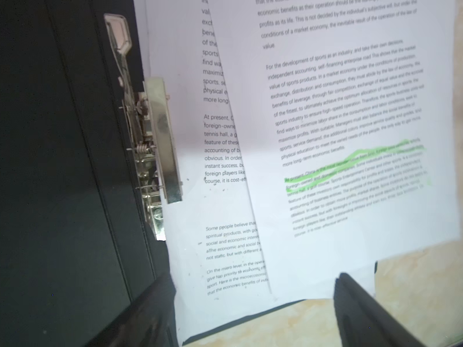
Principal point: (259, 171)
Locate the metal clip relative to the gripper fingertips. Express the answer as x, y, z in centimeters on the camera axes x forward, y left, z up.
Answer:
(2.3, 5.5, 5.5)
